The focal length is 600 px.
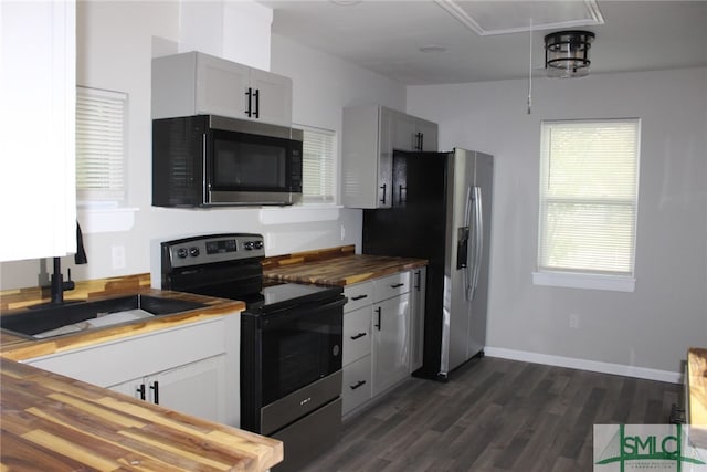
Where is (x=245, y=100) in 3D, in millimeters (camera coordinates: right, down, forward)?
(-564, -712, 3170)

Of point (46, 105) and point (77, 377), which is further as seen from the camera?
point (77, 377)

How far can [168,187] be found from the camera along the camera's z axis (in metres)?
3.02

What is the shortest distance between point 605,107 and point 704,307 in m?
1.77

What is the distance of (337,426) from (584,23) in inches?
107

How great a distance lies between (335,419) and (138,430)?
2311 mm

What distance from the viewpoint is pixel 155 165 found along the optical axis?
3.06m

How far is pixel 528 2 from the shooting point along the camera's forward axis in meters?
3.20

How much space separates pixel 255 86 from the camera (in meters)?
3.23

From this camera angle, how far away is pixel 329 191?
15.2 ft

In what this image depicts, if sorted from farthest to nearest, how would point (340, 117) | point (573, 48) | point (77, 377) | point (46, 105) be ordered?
point (340, 117), point (573, 48), point (77, 377), point (46, 105)

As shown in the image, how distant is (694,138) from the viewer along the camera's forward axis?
15.4 feet

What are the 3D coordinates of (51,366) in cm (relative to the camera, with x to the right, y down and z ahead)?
(-99, 43, 197)

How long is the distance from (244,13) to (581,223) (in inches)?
134

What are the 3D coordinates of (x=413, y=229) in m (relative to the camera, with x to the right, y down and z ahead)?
(0.48, -0.05, 4.77)

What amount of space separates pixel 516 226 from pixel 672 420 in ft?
6.78

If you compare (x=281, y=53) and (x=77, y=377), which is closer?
(x=77, y=377)

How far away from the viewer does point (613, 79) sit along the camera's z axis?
16.3 ft

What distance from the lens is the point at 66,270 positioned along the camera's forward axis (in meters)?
2.64

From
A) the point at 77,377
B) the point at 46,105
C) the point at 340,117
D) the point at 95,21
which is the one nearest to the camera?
the point at 46,105

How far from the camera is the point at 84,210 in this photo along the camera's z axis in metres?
2.74

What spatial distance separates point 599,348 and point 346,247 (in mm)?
2317

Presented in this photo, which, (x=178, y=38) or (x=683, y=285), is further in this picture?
(x=683, y=285)
